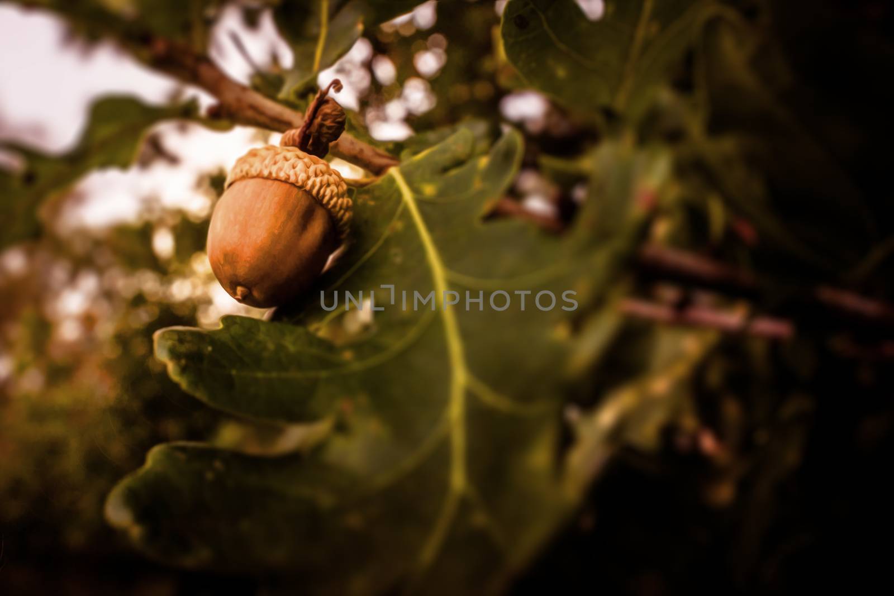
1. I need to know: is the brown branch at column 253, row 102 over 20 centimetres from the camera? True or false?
false
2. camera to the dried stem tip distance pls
about 8.6 centimetres
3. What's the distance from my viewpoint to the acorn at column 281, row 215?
about 9.0 centimetres
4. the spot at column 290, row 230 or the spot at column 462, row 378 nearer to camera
the spot at column 290, row 230
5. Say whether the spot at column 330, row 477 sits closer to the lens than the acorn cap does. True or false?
false
